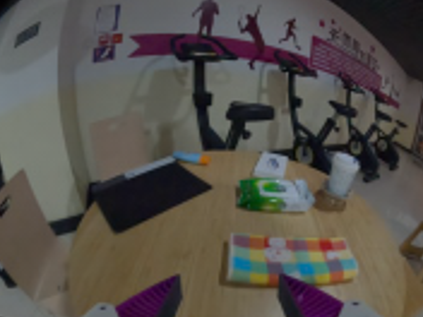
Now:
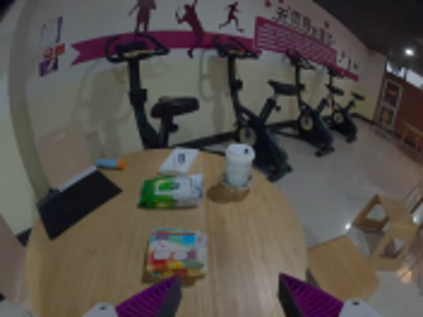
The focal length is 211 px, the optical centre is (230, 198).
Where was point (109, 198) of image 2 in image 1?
[198, 193]
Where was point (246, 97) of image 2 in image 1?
[302, 116]
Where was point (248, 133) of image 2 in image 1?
[306, 152]
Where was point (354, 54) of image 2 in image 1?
[396, 80]
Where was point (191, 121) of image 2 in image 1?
hidden
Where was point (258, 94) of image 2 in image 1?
[311, 115]
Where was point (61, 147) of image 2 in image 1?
[115, 137]
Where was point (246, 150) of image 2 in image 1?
[353, 160]
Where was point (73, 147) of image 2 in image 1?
[129, 140]
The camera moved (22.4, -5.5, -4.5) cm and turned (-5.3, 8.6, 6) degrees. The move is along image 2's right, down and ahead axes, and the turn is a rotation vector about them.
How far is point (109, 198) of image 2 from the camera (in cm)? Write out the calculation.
Same point in image 1: (198, 193)
Lens distortion: too large to triangulate
Depth by eye ≈ 63.4 cm
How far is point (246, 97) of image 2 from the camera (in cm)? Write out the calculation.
Same point in image 1: (302, 116)
Lens distortion: too large to triangulate
Depth by eye ≈ 277.9 cm
